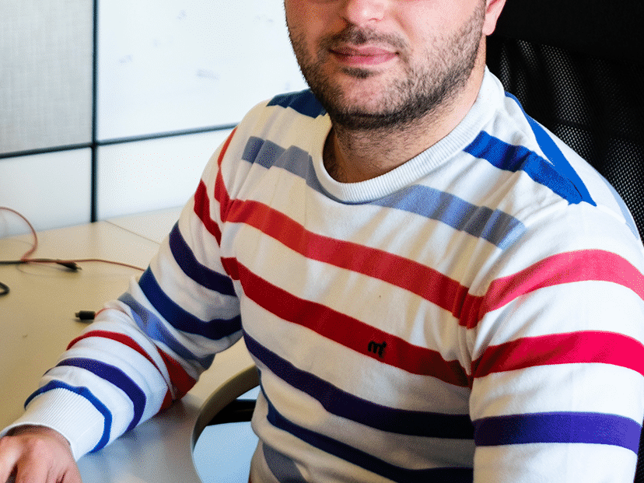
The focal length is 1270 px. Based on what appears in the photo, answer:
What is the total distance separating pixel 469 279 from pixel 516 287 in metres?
0.06

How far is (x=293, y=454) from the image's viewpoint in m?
1.16

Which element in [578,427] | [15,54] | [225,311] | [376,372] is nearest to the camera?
[578,427]

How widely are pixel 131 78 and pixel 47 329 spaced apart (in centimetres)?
60

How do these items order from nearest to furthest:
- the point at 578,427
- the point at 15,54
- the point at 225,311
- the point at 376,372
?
the point at 578,427 → the point at 376,372 → the point at 225,311 → the point at 15,54

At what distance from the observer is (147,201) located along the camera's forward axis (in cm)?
209

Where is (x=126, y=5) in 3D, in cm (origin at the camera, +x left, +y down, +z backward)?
(30, -37, -196)

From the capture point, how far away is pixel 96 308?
1606 mm

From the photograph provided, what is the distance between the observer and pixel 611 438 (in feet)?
3.00

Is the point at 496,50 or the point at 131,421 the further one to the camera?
the point at 496,50

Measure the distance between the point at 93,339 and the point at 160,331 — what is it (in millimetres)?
74

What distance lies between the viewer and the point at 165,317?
1.30 metres

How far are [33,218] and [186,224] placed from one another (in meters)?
0.70

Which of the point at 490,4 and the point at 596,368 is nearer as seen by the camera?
the point at 596,368

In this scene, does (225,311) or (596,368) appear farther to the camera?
(225,311)

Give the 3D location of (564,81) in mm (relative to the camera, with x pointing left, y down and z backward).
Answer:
(-252, -168, -1374)

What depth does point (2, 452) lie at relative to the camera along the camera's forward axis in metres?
1.03

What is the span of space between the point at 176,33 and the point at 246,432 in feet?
2.26

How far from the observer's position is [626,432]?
92 centimetres

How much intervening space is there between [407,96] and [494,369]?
255 mm

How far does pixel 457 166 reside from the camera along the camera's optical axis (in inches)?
42.7

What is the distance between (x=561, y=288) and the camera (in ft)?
3.16

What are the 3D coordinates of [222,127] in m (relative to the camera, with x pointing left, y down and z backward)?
(0.17, -0.19, -2.17)
